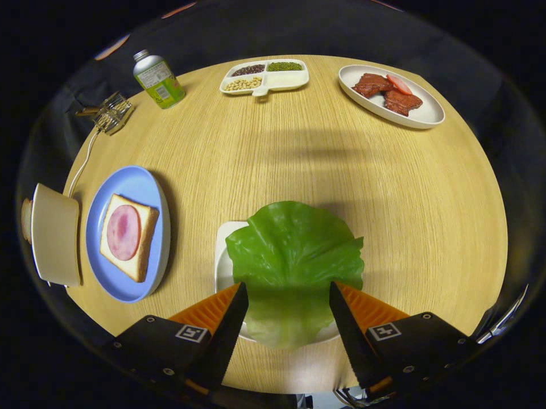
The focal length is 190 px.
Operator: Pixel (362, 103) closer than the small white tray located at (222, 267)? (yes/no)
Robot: No.
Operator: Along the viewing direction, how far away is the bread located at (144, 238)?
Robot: 0.186 meters.
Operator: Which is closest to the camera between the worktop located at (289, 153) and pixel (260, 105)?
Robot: The worktop located at (289, 153).
